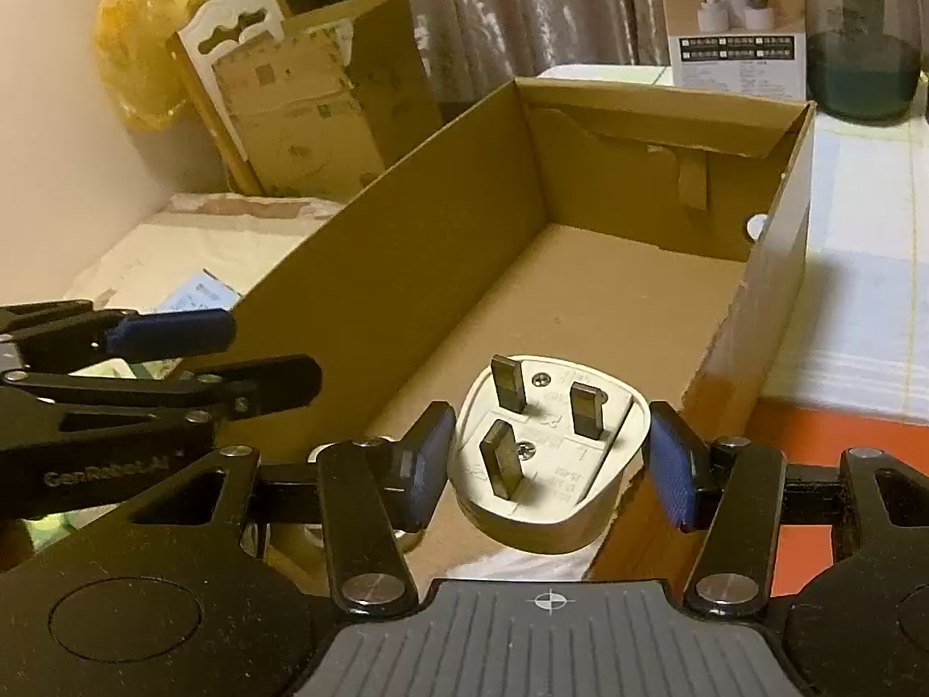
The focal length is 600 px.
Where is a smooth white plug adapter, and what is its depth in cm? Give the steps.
Pixel: (540, 457)
Endpoints: (458, 417), (619, 487)
Span in the image = √((619 - 458)² + (487 - 417)²) = 176 px
Real span ≈ 3.8 cm
Distance from the camera = focal length · real span / span in the image = 600 · 3.8 / 176 = 13.0 cm
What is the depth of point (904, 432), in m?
0.28
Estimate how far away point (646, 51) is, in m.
1.45
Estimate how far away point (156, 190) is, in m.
1.41
